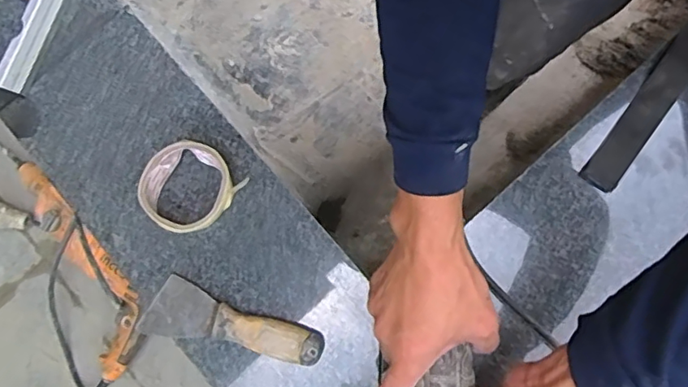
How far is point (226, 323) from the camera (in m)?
0.494
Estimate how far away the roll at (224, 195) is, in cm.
52.2
